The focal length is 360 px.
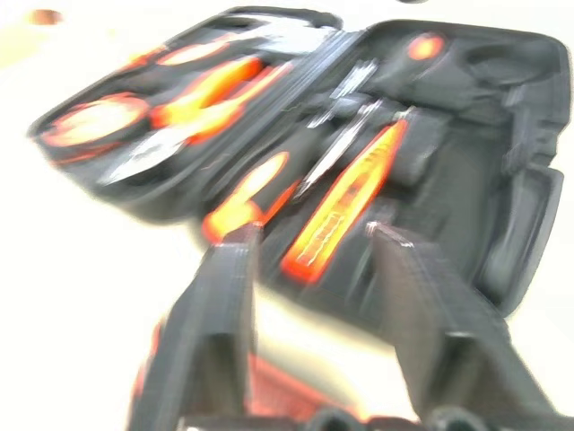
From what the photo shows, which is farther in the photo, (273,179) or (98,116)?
(98,116)

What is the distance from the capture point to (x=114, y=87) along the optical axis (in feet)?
0.851

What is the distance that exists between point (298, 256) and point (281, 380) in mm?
48

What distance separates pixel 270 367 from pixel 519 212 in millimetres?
118

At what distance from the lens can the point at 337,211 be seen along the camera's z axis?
0.159 meters

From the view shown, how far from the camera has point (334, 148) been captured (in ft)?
0.631

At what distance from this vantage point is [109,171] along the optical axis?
19.8 centimetres

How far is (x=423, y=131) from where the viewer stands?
190 millimetres

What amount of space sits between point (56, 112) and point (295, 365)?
0.782ft

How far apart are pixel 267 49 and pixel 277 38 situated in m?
0.021

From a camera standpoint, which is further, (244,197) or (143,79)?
(143,79)

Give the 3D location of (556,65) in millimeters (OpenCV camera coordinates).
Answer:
(167, -94, 218)

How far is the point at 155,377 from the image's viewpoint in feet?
0.270

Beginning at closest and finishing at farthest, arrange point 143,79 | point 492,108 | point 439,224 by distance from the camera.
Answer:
point 439,224
point 492,108
point 143,79

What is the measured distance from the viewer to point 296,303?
145 mm

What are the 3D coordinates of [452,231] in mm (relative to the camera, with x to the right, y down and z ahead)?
(73, 7, 157)

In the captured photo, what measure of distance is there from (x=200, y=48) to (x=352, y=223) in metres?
0.212

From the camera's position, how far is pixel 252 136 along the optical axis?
0.188m

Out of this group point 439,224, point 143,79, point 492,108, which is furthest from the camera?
point 143,79

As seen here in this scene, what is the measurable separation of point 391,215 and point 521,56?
16.5 centimetres

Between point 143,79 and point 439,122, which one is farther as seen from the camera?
point 143,79

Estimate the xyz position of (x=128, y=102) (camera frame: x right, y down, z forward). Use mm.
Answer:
(-110, -79, 242)

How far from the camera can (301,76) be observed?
231mm
